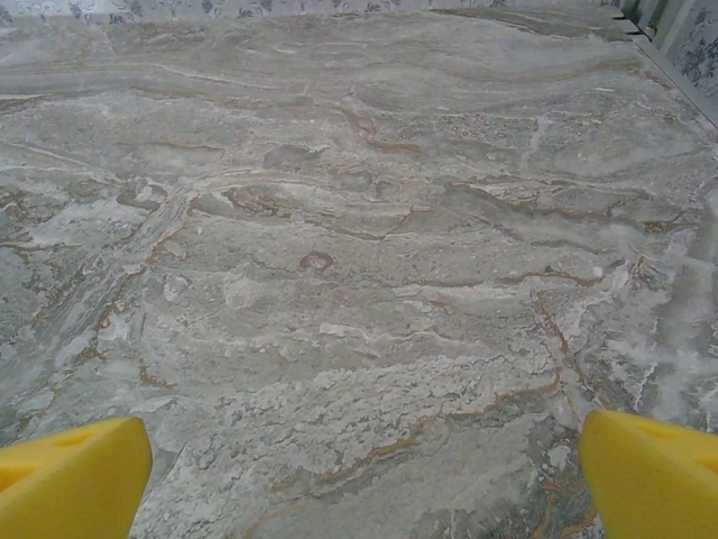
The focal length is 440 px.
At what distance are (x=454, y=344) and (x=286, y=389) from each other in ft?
0.217

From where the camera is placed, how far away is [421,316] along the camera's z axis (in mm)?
179

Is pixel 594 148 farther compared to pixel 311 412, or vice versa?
pixel 594 148

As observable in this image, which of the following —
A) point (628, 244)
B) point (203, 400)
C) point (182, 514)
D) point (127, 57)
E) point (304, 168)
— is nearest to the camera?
point (182, 514)

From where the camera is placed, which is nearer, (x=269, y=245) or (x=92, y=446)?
(x=92, y=446)

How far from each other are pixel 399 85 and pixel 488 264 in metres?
0.155

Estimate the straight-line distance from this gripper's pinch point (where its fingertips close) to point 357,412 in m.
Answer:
0.063

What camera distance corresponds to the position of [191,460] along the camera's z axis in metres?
0.146

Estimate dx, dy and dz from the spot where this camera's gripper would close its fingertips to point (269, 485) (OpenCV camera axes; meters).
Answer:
(-0.030, 0.034, 0.047)

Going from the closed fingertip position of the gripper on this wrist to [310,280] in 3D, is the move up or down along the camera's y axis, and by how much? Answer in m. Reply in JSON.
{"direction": "up", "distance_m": 0.031}

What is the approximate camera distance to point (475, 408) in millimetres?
155

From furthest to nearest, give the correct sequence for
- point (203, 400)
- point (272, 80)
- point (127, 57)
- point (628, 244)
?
1. point (127, 57)
2. point (272, 80)
3. point (628, 244)
4. point (203, 400)

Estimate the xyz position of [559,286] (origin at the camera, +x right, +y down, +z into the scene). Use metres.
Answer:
(0.085, 0.007, 0.186)

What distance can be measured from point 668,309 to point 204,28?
0.370 m

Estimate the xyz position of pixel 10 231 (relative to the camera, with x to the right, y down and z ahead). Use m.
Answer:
(-0.172, -0.019, 0.213)

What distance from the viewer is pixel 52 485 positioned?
0.219ft

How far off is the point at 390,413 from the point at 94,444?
0.322ft

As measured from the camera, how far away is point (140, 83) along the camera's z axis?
0.977 feet

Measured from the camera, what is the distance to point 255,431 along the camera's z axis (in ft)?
0.497

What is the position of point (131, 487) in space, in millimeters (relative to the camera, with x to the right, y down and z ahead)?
(-47, 44, 88)

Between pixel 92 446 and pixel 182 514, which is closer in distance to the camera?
pixel 92 446

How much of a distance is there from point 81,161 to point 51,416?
6.03 inches

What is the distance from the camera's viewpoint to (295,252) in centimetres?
20.1

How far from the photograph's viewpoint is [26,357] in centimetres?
17.1

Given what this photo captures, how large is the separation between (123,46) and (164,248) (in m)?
0.225

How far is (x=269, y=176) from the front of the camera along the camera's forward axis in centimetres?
23.4

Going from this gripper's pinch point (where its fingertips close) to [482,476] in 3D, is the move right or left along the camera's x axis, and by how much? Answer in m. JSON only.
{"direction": "right", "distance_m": 0.039}
